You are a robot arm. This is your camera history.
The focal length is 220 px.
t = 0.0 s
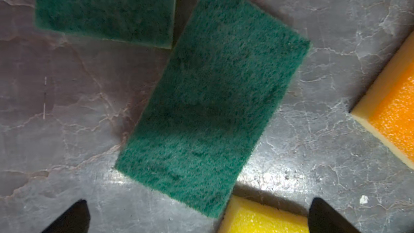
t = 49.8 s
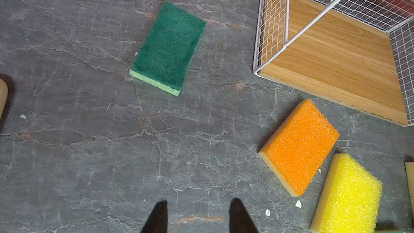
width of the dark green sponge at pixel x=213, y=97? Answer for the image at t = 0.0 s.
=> ~6.6 cm.
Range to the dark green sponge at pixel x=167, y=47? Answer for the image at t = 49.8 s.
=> ~30.2 cm.
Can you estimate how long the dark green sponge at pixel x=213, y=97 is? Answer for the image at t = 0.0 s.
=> ~11.3 cm.
